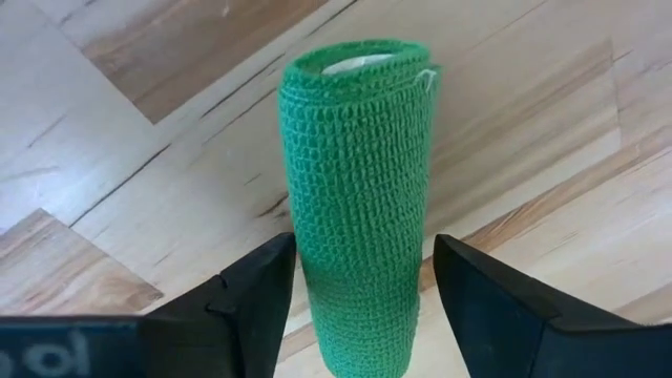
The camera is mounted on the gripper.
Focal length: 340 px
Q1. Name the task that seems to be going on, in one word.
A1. Grasping

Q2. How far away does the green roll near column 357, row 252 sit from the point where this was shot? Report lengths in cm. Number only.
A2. 8.8

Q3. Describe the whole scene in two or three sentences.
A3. A rolled or folded piece of green, textured, stretchy-looking fabric lies on a surface with a wood-plank pattern in pale and brown tones. Two dark gripper fingers reach in from the bottom of the view, one on either side of the fabric.

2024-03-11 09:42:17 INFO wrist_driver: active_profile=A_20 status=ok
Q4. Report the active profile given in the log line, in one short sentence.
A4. The active profile is A_20.

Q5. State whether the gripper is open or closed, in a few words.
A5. Open, around the green fabric.

